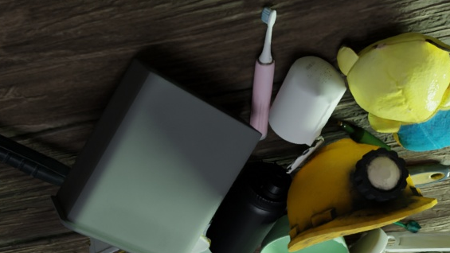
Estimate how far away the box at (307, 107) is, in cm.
97.8
